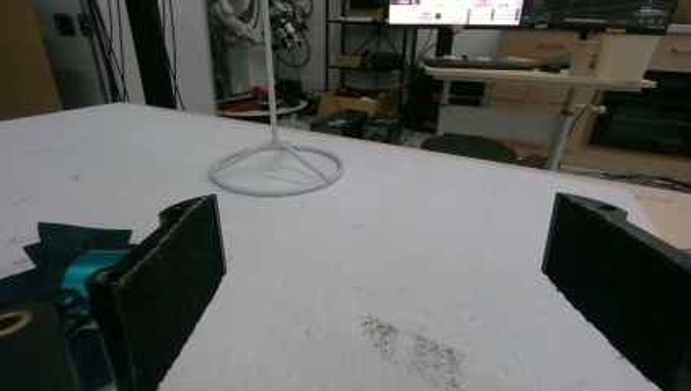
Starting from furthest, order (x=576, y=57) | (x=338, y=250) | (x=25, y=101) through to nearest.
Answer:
(x=25, y=101) → (x=576, y=57) → (x=338, y=250)

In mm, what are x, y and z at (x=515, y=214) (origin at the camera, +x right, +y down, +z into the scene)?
(142, 16, 294)

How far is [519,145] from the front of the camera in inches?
95.80

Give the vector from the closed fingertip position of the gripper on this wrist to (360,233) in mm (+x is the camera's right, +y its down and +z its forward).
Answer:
(2, 22, 148)

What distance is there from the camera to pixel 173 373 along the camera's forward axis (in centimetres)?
15.2

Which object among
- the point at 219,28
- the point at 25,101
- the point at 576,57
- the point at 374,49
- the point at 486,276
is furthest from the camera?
the point at 374,49

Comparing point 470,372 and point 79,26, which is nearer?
point 470,372

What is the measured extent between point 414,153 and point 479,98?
226.1 cm

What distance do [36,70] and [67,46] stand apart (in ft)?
1.27

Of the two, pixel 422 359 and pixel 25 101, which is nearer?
pixel 422 359

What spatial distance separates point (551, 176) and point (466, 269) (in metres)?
0.21

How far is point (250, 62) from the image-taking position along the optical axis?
2.92 metres

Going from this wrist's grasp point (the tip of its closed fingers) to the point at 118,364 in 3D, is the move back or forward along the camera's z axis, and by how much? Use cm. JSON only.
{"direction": "back", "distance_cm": 5.5}

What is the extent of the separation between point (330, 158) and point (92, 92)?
7.205ft

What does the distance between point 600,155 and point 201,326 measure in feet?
8.56

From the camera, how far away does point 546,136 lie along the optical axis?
177.1 centimetres

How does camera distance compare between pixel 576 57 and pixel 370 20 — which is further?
pixel 370 20

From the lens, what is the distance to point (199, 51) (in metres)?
2.29

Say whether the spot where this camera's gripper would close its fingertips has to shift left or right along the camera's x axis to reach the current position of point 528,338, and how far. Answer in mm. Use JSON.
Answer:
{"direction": "right", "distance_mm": 82}

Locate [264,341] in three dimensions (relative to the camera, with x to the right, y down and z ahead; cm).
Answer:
(-3.9, 7.0, 17.0)

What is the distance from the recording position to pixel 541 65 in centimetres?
142.2

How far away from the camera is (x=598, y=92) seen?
2062 mm

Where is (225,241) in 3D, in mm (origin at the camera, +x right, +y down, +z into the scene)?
(-83, 33, 245)

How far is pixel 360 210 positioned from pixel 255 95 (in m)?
2.90

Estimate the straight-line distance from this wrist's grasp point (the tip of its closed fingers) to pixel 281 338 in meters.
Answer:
0.10

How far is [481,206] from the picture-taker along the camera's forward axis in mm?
305

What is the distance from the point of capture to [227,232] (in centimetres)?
25.7
